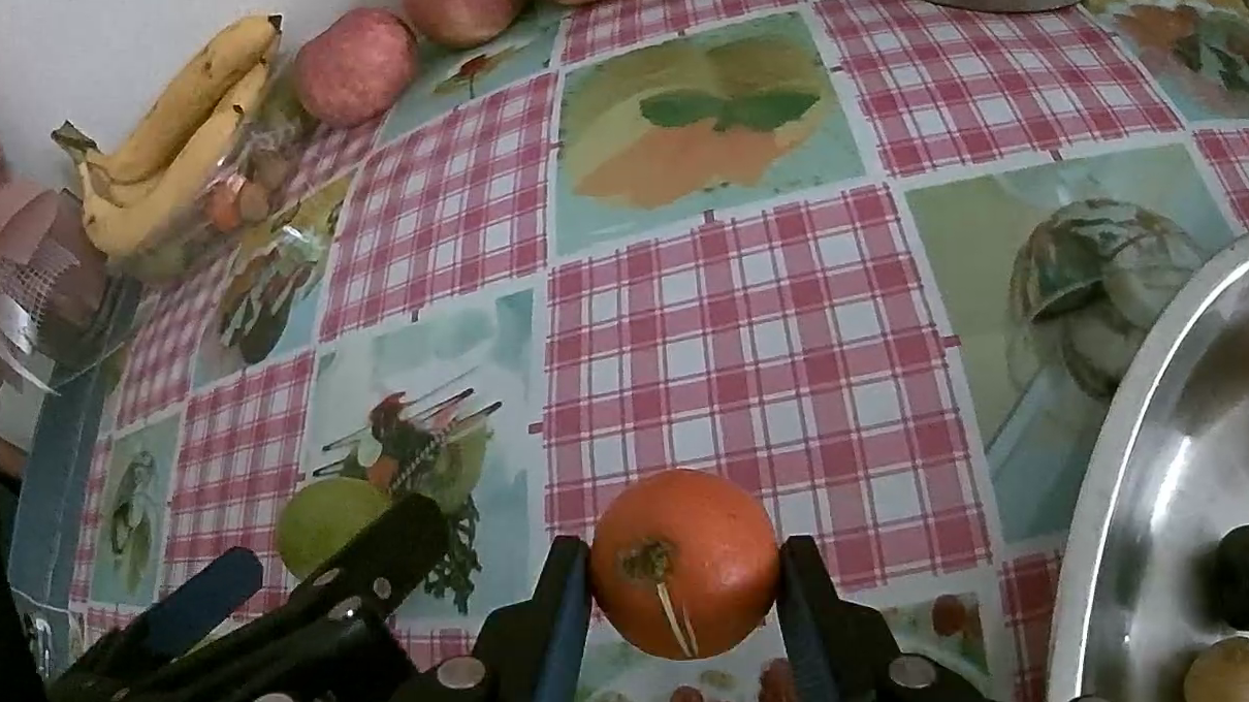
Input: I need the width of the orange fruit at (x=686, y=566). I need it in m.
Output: About 0.033 metres
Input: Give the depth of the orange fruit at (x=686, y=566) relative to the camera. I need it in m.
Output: About 0.102 metres
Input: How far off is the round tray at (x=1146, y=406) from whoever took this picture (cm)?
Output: About 11.1 centimetres
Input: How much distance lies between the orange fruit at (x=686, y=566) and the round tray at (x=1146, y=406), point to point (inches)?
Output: About 4.1 inches
